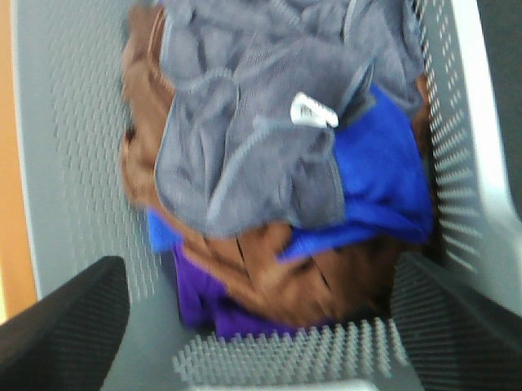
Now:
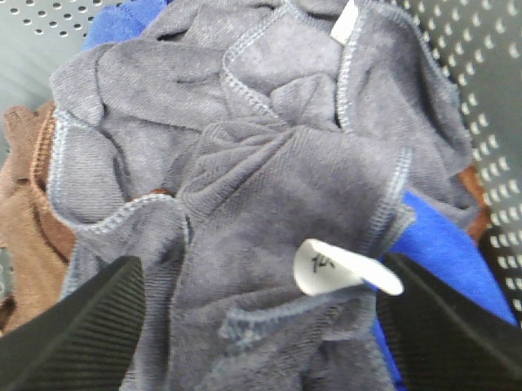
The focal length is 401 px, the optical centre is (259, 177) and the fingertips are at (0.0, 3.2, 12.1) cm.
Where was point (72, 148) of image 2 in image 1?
[174, 37]
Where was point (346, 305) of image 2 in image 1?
[317, 137]
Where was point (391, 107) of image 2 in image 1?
[377, 31]
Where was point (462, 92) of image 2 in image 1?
[421, 25]
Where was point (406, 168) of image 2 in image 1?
[366, 67]
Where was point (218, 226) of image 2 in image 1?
[256, 92]
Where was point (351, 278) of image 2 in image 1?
[320, 122]
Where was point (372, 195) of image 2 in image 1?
[343, 82]
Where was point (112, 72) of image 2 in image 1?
out of view
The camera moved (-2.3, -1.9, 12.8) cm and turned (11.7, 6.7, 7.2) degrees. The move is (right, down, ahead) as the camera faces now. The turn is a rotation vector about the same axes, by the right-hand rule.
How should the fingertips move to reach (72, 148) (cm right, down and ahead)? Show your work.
In image 1: (174, 37)
Lens distortion: small
With the camera's turn undone = (174, 37) rotated by (-11.7, -6.7, -7.2) degrees = (117, 135)
Shift in x = 117 − 72 = 45 px
Pixels from centre = 117 − 259 = -142 px
Depth = (focal length × move right − pixels from centre × move ahead) ÷ shift = (401 × (-2.3) − (-142) × 12.8) ÷ 45 = (-922.3 − (-1817.6)) ÷ 45 = 895.3 ÷ 45 = 19.9 cm
Right of the camera = (x − centre x) × depth ÷ focal length = (72 − 259) × 19.9 ÷ 401 = -9.3 cm
Down from the camera = (y − centre y) × depth ÷ focal length = (148 − 177) × 19.9 ÷ 401 = -1.4 cm
Offset = (right, down, depth) − fingertips = (-9.3, -1.4, 19.9) − (0.0, 3.2, 12.1) = (-9.3, -4.6, 7.8) cm
Would the fingertips close on that exact spot? no
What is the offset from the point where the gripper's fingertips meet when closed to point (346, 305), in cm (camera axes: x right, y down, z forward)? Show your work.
In image 1: (317, 137)
Lens distortion: small
With the camera's turn undone = (317, 137) rotated by (-11.7, -6.7, -7.2) degrees = (269, 215)
Shift in y = 215 − 305 = -90 px
Pixels from centre = 215 − 177 = 38 px
Depth = (focal length × move down − pixels from centre × move ahead) ÷ shift = (401 × (-1.9) − 38 × 12.8) ÷ (-90) = (-761.9 − 486.4) ÷ (-90) = -1248.3 ÷ (-90) = 13.9 cm
Right of the camera = (x − centre x) × depth ÷ focal length = (346 − 259) × 13.9 ÷ 401 = 3.0 cm
Down from the camera = (y − centre y) × depth ÷ focal length = (305 − 177) × 13.9 ÷ 401 = 4.4 cm
Offset = (right, down, depth) − fingertips = (3.0, 4.4, 13.9) − (0.0, 3.2, 12.1) = (3.0, 1.2, 1.8) cm
Would the fingertips close on that exact spot? maybe
